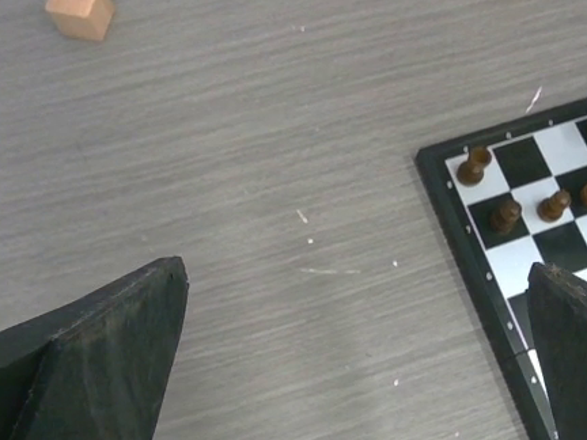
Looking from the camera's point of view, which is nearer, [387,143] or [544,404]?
[544,404]

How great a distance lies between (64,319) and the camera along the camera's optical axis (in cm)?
10.8

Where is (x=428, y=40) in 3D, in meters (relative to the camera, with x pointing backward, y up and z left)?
(-0.423, 0.134, -0.101)

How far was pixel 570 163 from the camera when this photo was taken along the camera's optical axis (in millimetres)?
368

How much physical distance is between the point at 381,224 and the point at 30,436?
0.309 m

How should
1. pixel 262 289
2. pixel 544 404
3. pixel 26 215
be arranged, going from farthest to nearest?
1. pixel 26 215
2. pixel 262 289
3. pixel 544 404

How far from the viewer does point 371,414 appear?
1.126ft

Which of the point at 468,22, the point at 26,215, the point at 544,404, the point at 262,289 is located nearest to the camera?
the point at 544,404

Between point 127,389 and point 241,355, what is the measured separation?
24.5 cm

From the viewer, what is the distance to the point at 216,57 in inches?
16.79

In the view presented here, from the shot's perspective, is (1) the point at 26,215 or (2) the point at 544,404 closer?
(2) the point at 544,404

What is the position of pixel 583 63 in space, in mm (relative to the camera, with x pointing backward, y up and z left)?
(-410, 117, -216)

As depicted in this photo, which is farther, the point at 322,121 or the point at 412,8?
the point at 412,8

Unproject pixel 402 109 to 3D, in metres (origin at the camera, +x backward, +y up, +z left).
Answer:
(-0.405, 0.078, -0.078)

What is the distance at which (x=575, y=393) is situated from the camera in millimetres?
111

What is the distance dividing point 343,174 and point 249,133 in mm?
70

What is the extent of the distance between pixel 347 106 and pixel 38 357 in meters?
0.341

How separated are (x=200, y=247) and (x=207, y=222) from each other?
0.017 metres

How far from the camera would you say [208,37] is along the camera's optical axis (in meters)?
0.432

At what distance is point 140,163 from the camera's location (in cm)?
40.3

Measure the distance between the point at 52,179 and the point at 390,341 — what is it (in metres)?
0.242

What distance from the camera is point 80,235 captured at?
38.9 cm

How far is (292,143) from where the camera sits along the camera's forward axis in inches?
15.82
